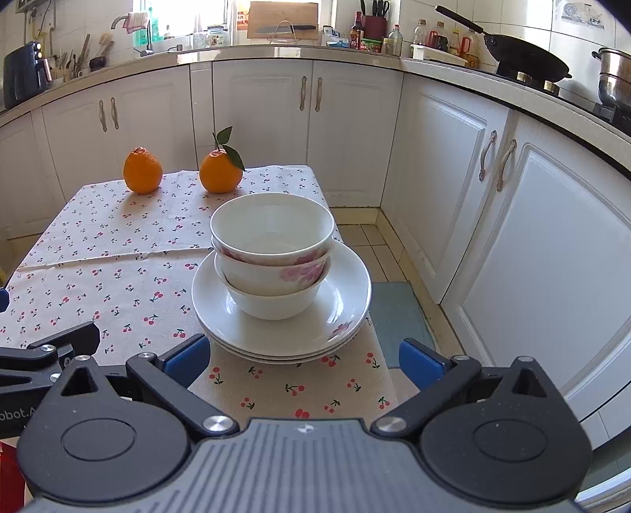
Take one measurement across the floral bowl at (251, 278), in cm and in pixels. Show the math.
Physical size ~ 8.2 cm
Opposite edges: (224, 274), (321, 274)
Size in pixels = 321 - 224 = 97 px
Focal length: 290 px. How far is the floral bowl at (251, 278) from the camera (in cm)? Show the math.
Depth = focal length * physical size / size in pixels = 290 * 8.2 / 97 = 24.5 cm
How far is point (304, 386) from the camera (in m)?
0.256
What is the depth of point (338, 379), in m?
0.265
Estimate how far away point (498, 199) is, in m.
0.617
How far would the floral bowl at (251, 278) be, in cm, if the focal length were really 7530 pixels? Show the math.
Depth = focal length * physical size / size in pixels = 7530 * 8.2 / 97 = 636.6 cm
